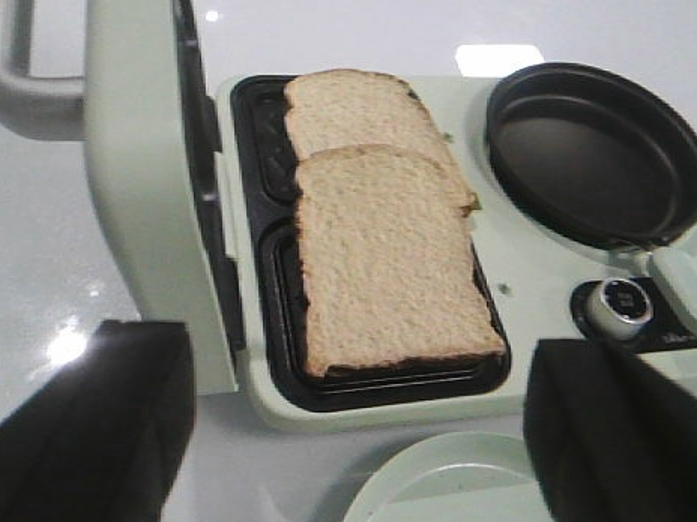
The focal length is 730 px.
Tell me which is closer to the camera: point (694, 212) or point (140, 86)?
point (140, 86)

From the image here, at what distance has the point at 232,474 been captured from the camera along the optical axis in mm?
414

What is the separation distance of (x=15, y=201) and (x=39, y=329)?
3.89 inches

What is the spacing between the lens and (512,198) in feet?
1.587

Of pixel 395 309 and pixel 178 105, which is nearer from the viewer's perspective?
pixel 178 105

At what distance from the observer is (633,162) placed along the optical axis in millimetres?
535

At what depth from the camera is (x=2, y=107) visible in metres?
0.255

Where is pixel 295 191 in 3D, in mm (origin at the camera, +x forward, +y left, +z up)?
(462, 34, 44)

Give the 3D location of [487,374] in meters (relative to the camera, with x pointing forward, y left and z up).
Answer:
(0.408, -0.076, -0.062)

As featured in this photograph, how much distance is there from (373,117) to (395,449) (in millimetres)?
213

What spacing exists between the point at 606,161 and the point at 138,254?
397 mm

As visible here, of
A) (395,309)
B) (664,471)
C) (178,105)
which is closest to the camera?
(664,471)

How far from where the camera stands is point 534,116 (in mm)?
545

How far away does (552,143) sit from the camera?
0.531 metres

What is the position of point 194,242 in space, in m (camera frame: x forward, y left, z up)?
(0.234, 0.049, 0.006)

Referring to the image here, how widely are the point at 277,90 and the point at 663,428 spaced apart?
45.2cm

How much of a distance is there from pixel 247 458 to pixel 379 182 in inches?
6.79

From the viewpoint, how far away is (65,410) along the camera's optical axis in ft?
0.290

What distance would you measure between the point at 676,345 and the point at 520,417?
0.337ft

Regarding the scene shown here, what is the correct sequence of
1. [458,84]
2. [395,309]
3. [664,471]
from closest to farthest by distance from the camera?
1. [664,471]
2. [395,309]
3. [458,84]

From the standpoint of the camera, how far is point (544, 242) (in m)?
0.471

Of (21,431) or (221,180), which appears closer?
(21,431)

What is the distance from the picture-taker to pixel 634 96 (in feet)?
1.798
